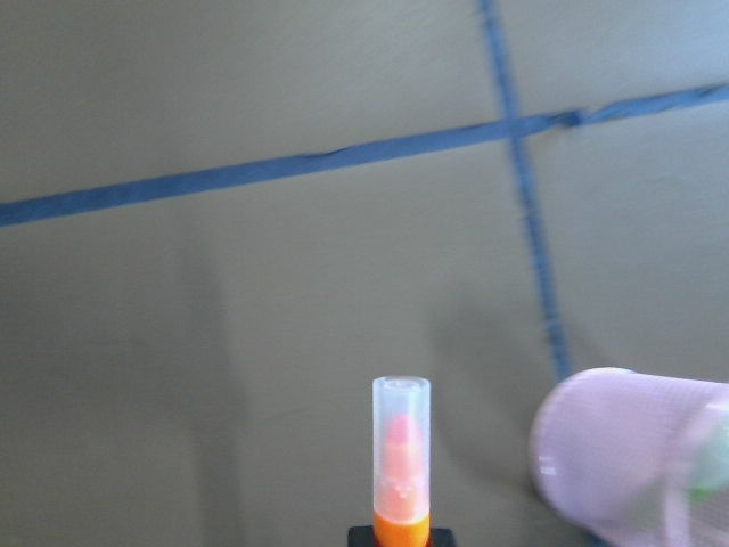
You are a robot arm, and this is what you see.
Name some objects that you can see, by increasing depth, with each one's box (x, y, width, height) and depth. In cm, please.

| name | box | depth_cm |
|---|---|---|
| blue tape | [0, 114, 567, 113] | 23.5 |
| blue tape | [480, 0, 100, 381] | 27.5 |
| blue tape | [574, 84, 155, 40] | 30.5 |

